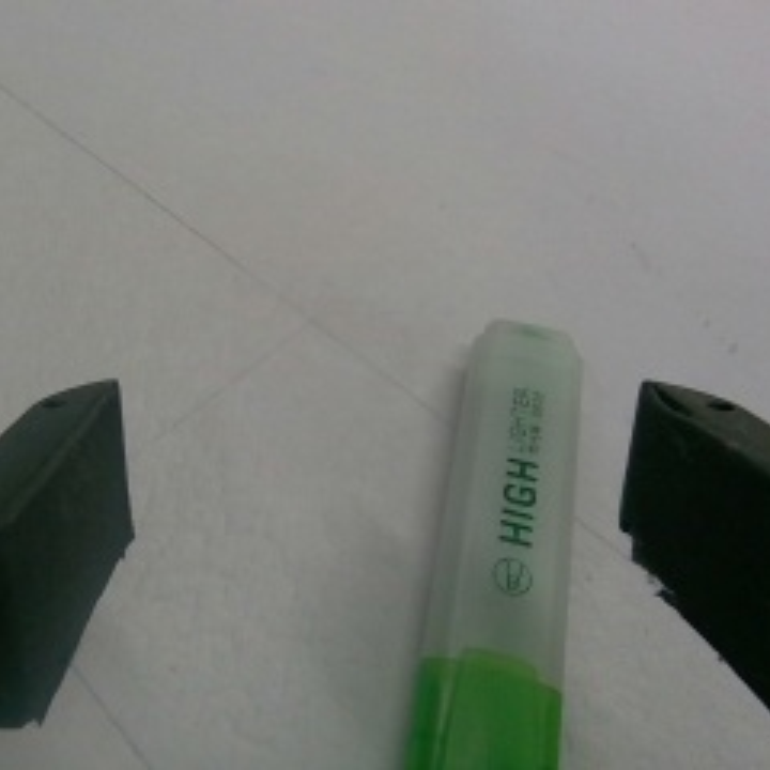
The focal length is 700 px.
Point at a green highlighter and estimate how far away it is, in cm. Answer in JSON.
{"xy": [492, 665], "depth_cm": 11.8}
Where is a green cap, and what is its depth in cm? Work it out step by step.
Location: (486, 710)
Edge pixels: (415, 709), (559, 709)
Span in pixels = 559 − 415 = 144 px
True span ≈ 2.4 cm
Depth = focal length × true span ÷ span in pixels = 700 × 2.4 ÷ 144 = 11.7 cm
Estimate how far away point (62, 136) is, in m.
0.227
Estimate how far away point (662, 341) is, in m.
0.183
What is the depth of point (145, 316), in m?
0.182
